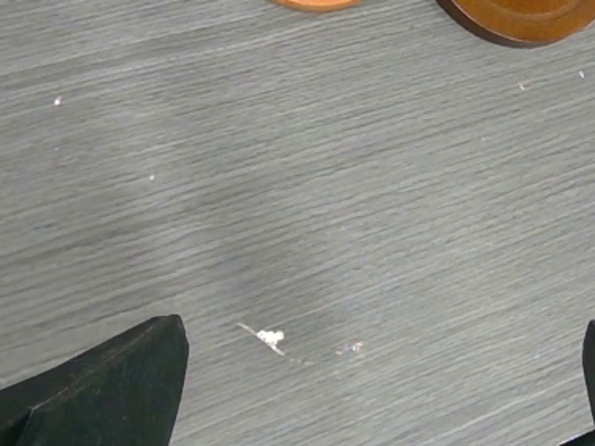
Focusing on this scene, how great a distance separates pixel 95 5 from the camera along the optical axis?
28.9 cm

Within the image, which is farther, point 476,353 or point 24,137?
point 476,353

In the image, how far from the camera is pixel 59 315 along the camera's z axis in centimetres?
28.4

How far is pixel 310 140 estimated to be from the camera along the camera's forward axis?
0.994 ft

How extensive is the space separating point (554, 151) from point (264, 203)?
144 millimetres

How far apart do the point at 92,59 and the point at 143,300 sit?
3.88 inches

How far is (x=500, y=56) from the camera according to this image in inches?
12.57

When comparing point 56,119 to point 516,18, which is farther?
point 516,18

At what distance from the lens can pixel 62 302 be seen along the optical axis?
28.5cm

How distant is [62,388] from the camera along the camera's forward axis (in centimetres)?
10.3

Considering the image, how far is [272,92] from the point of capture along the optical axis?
30.0cm

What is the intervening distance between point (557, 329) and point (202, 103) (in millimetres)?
198

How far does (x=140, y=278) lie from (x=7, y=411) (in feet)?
0.65

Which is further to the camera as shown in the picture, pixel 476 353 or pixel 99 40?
pixel 476 353

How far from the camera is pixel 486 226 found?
1.039ft

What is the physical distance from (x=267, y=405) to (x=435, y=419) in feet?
0.26

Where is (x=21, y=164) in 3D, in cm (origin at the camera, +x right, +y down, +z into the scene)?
(-10.5, -2.2, 28.3)

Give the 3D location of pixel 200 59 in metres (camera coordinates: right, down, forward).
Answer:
(-0.039, -0.068, 0.296)

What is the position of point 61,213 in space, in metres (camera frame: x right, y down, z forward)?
(-0.091, -0.003, 0.285)

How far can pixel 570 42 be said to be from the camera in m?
0.33

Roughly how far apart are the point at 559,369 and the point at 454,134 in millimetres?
127
